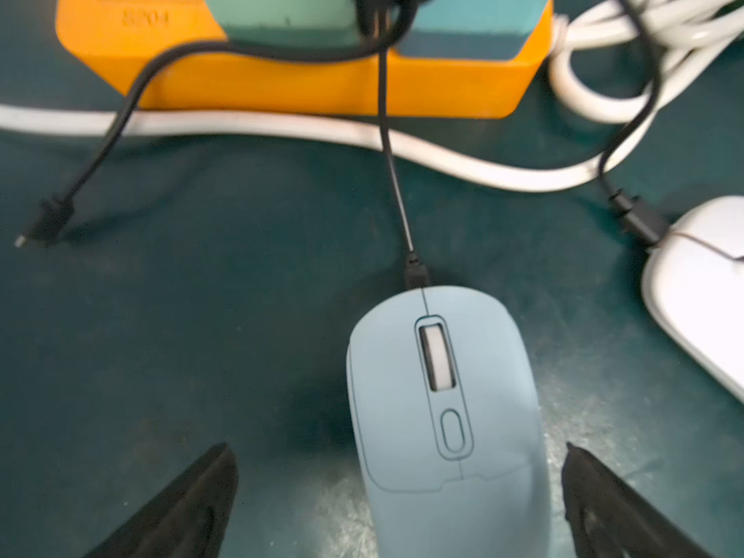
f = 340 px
Measured against the claw, the orange power strip near 335,81 lies left.
The image puts the orange power strip near 335,81 at a depth of 11 cm.
The up/down offset of the orange power strip near 335,81 from the tool axis, in the gripper's frame, is 9 cm up.
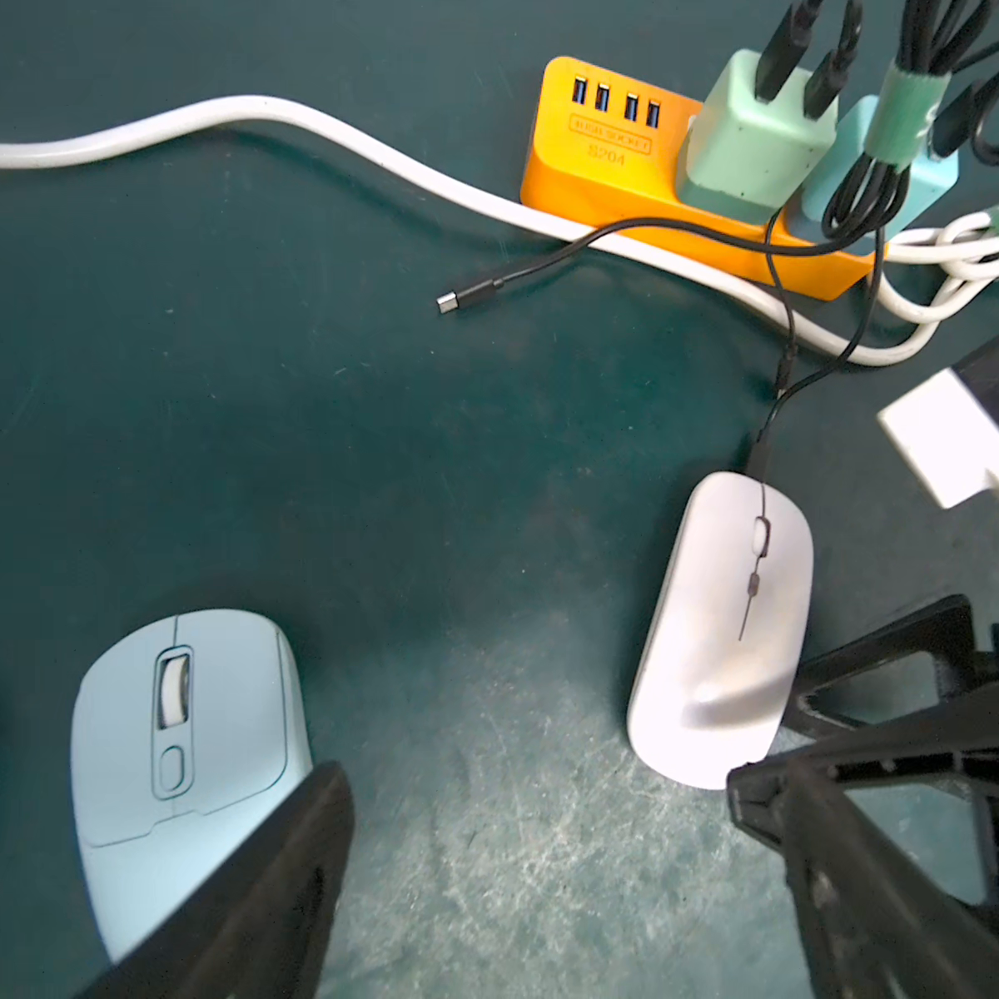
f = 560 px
Measured against the claw, the light blue mouse near 179,752 lies left.
The image puts the white wireless mouse near 724,623 at a depth of 20 cm.
The up/down offset of the orange power strip near 605,183 from the tool axis, in the gripper's frame, is 9 cm up.
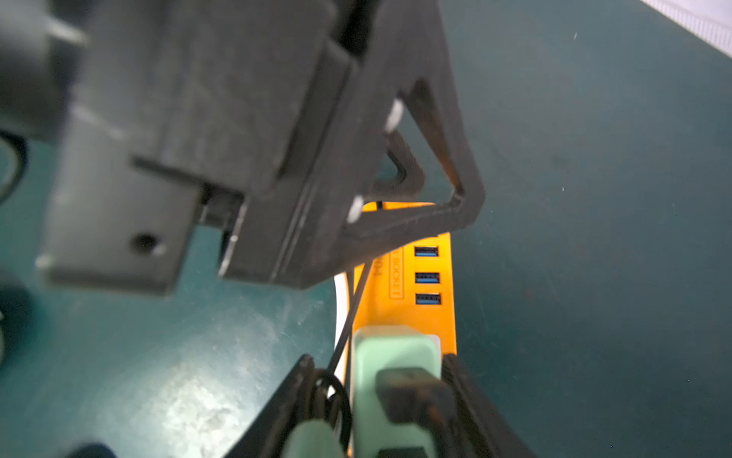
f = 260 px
The image puts the pale green adapter near 395,357 at a depth of 7 cm.
The up/down offset of the pale green adapter near 395,357 from the tool axis, in the gripper's frame, is 2 cm up.
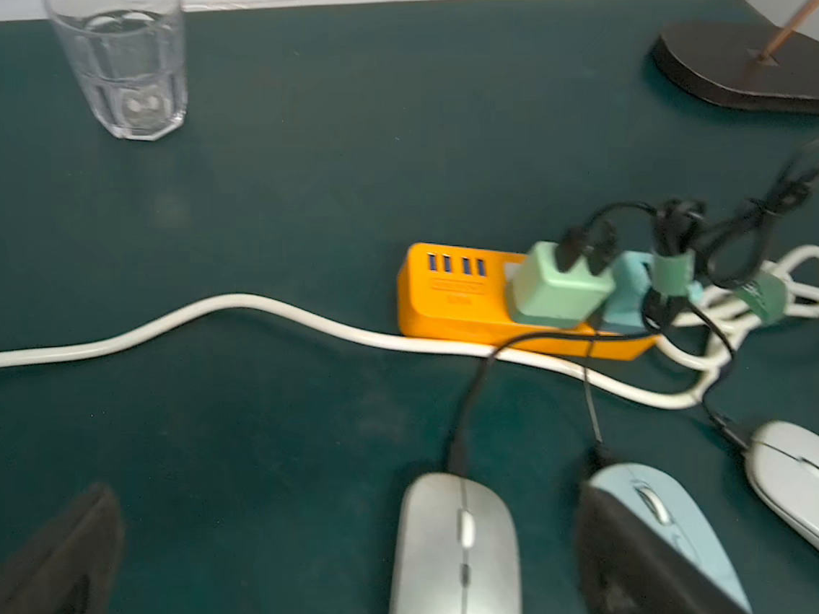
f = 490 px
The image puts the silver mouse near 457,574 at a depth of 22 cm.
The up/down offset of the silver mouse near 457,574 from the tool axis, in the gripper's frame, is 14 cm down.
